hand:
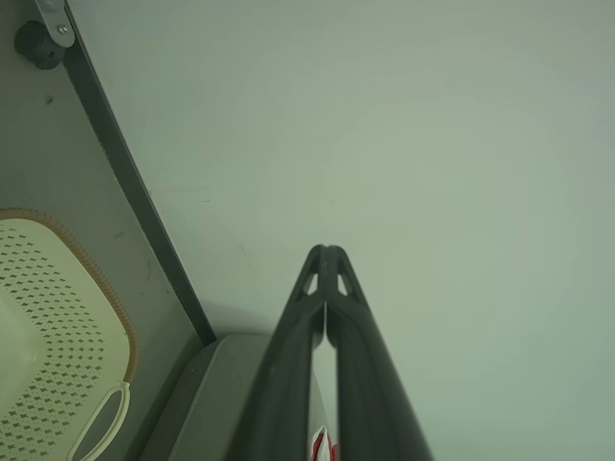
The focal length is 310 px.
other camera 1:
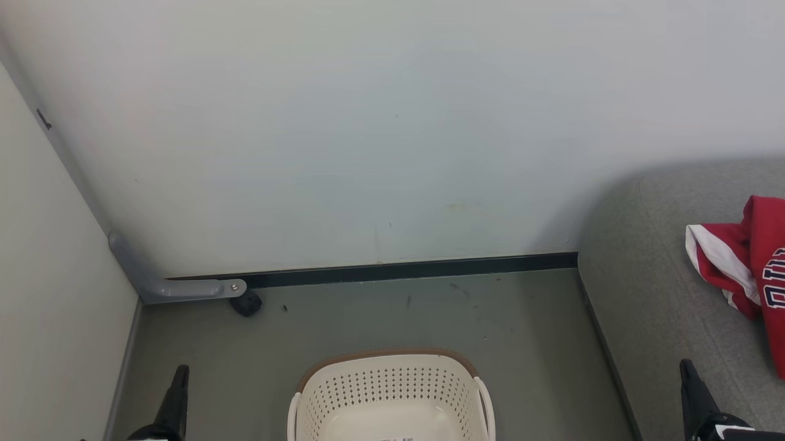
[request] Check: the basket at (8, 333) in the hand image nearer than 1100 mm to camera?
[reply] yes
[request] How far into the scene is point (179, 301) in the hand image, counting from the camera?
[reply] 821 mm
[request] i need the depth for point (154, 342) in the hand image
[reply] 731 mm
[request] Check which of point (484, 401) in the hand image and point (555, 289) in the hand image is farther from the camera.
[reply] point (484, 401) in the hand image
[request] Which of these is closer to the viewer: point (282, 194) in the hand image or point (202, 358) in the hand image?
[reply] point (282, 194) in the hand image
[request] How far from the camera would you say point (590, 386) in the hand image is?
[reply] 758 mm
